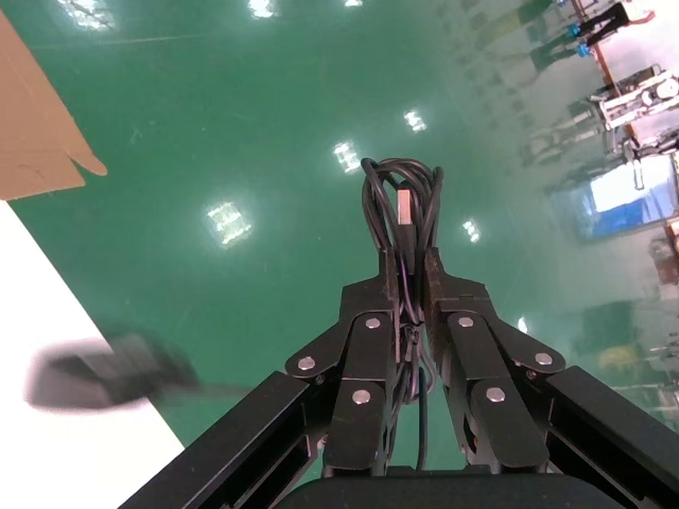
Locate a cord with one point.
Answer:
(401, 186)

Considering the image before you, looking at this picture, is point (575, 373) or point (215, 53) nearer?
point (575, 373)

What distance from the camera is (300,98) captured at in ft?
2.627

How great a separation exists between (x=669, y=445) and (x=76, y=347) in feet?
1.581

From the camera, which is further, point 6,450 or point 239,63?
point 239,63

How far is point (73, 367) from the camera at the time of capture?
1.447 feet

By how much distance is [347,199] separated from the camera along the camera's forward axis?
812mm

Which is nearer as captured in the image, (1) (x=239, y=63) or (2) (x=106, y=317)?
(2) (x=106, y=317)

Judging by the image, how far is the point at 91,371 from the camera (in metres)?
0.451

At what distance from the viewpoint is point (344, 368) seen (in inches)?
4.17

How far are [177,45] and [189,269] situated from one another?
31.5 cm

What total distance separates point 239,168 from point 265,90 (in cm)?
16.6

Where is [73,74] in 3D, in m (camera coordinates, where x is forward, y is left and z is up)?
(0.525, 0.285, 0.194)

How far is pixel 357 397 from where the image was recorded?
3.52 inches

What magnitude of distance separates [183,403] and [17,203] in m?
0.249

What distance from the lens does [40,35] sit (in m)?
0.514

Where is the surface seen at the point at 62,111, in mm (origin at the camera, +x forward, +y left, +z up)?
(505, 286, 148)

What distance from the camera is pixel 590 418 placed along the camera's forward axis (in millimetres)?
81
